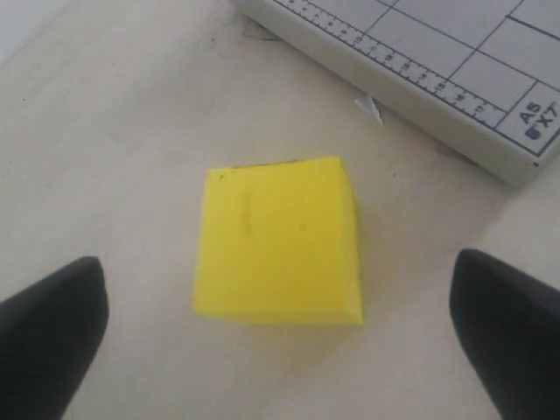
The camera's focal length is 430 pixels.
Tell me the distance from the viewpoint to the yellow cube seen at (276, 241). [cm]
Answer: 16.5 centimetres
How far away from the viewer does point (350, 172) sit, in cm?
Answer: 23.4 centimetres
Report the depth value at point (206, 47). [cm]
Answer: 29.7 centimetres
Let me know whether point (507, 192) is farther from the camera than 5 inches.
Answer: yes
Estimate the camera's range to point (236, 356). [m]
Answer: 0.209 metres
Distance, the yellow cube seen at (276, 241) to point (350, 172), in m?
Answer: 0.084 metres
